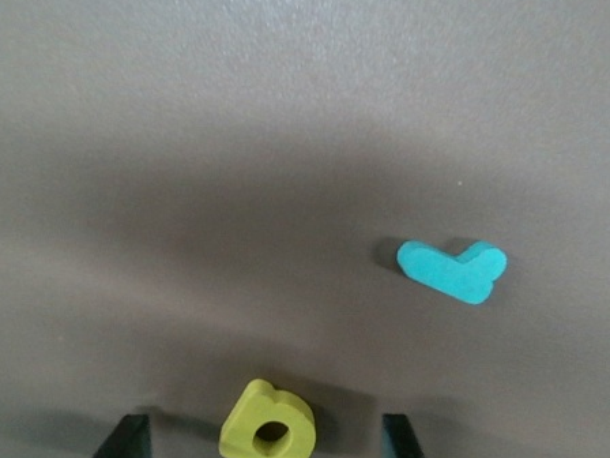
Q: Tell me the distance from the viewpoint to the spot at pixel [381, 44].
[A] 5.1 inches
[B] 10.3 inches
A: [A]
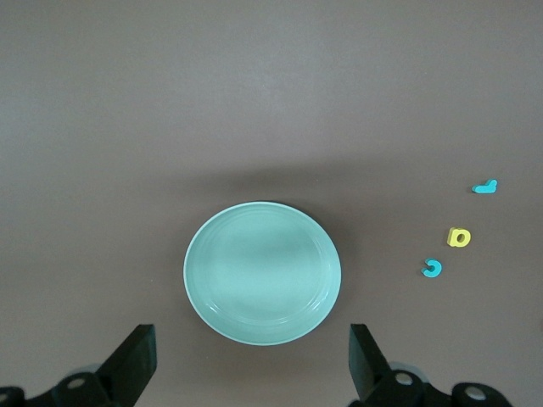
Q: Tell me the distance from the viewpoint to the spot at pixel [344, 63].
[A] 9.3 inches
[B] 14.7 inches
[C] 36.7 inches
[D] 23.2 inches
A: [B]
